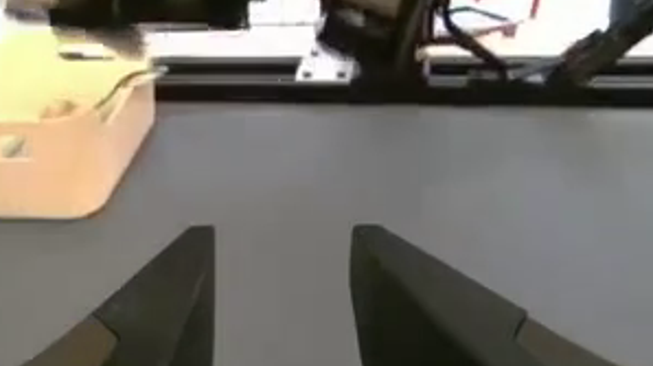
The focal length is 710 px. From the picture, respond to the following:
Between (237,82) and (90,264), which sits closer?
(90,264)

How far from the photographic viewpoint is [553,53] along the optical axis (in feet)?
2.08

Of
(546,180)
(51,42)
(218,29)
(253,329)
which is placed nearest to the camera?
(218,29)

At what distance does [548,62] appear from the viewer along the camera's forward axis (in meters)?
0.62

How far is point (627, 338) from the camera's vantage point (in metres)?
0.38

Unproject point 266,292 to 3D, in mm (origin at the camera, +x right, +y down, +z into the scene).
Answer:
(-36, 62, 409)

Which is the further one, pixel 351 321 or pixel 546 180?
pixel 546 180

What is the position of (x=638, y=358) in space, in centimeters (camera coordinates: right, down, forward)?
(14.5, 8.2, 36.9)

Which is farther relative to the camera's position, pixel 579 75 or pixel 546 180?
pixel 579 75

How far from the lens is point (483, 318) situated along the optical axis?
7.8 centimetres

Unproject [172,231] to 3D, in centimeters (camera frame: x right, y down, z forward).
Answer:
(-10.3, 3.2, 46.1)

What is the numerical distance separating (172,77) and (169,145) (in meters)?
0.11

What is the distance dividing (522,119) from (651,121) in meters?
0.09

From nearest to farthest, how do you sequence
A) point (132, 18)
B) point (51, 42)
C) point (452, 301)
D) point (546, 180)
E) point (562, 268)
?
point (452, 301) < point (132, 18) < point (562, 268) < point (546, 180) < point (51, 42)

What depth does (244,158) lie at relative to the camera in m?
0.54

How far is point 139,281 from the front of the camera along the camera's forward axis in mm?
82

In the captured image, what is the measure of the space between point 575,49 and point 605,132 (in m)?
0.08

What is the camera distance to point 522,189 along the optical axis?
1.644 ft

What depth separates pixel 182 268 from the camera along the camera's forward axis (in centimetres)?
8.7

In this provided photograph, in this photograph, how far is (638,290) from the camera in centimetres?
41.2

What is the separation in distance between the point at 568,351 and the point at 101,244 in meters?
0.41

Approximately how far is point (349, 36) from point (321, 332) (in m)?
0.18

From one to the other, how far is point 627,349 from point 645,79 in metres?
0.31
